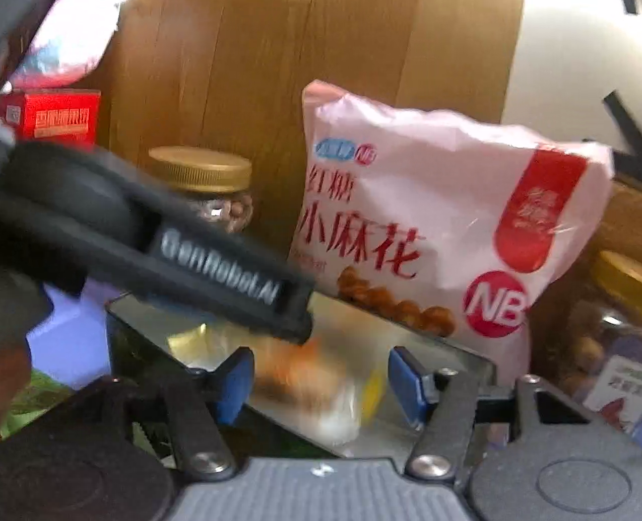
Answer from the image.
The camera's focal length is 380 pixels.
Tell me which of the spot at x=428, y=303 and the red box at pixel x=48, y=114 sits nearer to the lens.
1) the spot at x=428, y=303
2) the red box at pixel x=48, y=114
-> 1
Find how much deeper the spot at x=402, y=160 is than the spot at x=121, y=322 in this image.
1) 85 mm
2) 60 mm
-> 2
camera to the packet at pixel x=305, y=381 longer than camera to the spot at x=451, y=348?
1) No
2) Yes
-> 1
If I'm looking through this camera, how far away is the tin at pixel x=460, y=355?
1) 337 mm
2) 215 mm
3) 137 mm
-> 2
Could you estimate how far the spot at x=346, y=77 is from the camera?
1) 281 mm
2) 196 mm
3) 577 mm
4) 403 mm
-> 1
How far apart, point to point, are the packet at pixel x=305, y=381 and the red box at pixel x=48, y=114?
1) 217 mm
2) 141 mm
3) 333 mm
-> 3
